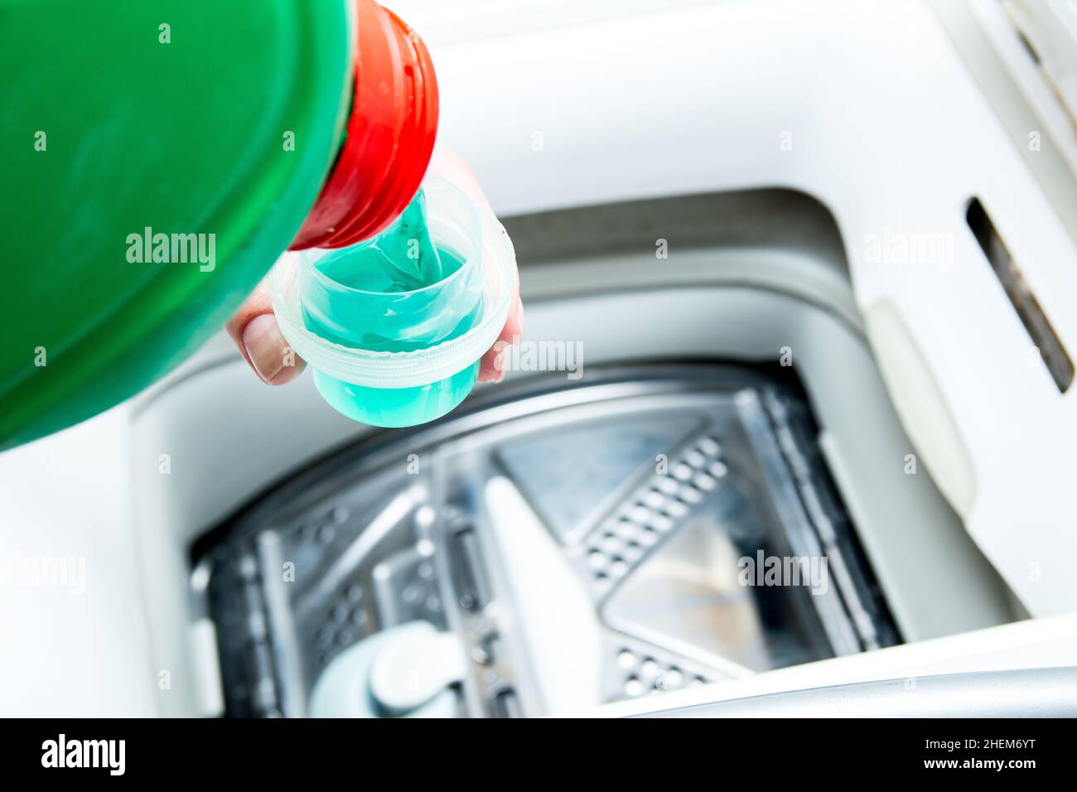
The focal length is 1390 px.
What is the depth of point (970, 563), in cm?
57.5
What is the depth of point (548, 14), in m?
0.52
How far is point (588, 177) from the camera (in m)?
0.55
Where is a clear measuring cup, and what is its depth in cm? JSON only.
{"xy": [401, 325], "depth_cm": 41.3}
